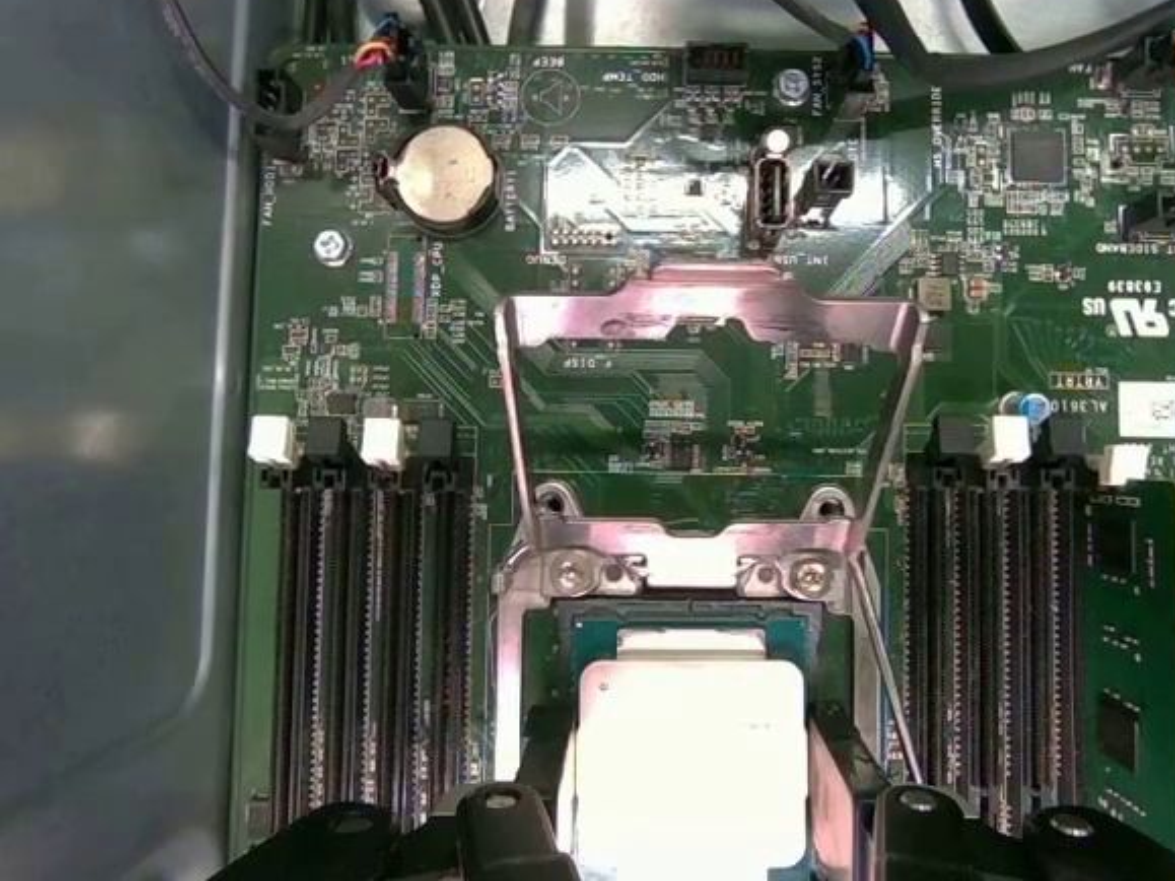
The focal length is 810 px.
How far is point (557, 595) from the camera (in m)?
0.16
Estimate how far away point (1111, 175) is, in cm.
16.8
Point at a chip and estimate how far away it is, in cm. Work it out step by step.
Location: (1040, 159)
Edge pixels: (1011, 157), (1066, 157)
Size in pixels = 1066 − 1011 = 55 px
Actual size ≈ 1.1 cm
Depth = focal length × actual size / size in pixels = 810 × 1.1 / 55 = 16.2 cm
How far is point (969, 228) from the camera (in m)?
0.17
